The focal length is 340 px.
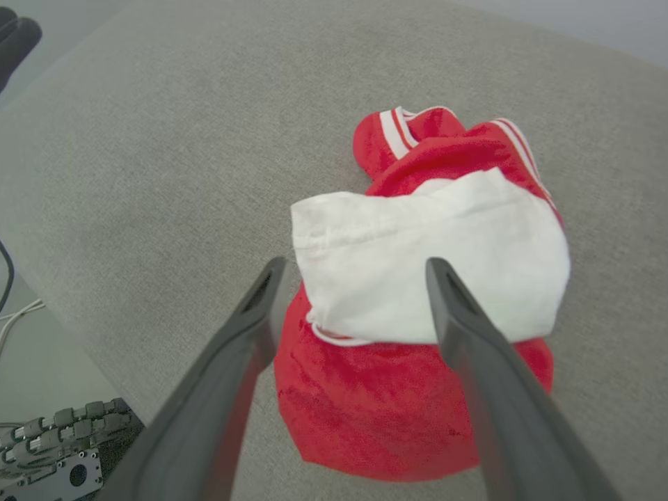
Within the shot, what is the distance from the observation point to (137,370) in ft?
0.852

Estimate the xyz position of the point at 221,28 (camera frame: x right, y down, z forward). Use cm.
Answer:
(-13.4, -26.5, 40.4)

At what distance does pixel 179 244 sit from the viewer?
28.5cm

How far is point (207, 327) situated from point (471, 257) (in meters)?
0.200

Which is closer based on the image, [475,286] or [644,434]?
[475,286]

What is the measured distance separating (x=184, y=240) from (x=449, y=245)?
228 millimetres

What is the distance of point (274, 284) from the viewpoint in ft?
0.316

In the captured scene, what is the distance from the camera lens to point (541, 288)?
5.13 inches

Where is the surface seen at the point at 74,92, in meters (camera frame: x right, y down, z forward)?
(-0.311, -0.189, 0.408)

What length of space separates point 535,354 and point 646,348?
0.100 m

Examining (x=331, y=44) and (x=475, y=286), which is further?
(x=331, y=44)

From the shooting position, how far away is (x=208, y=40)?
15.65 inches

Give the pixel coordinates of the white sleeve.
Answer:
(417, 265)

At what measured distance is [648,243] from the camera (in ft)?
0.692

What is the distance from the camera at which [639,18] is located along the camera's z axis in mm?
388

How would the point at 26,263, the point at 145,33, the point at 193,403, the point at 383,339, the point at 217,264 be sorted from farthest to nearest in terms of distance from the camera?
1. the point at 145,33
2. the point at 26,263
3. the point at 217,264
4. the point at 383,339
5. the point at 193,403

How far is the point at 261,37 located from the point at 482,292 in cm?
38.7

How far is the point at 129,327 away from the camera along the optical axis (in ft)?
0.908
